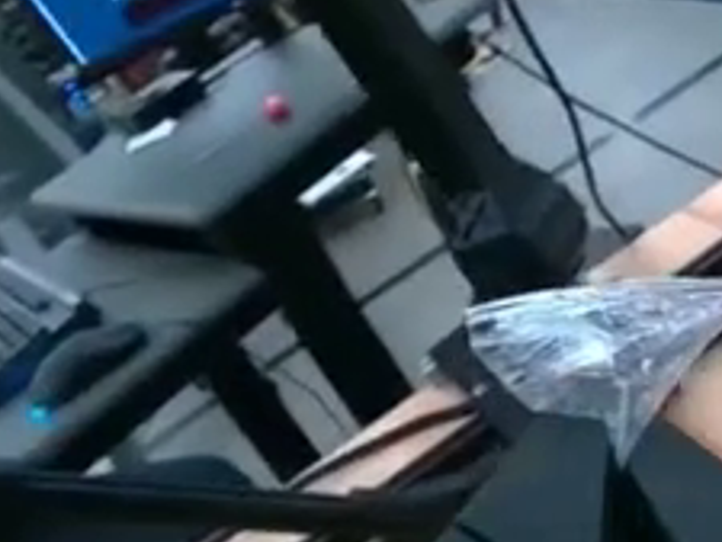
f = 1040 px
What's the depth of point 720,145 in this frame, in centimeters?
287.5 centimeters
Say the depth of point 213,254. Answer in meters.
1.157 meters
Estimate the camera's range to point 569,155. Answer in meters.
3.344 meters
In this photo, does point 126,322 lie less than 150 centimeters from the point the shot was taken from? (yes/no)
yes
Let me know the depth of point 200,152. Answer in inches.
49.5 inches
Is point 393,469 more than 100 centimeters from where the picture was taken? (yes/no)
no
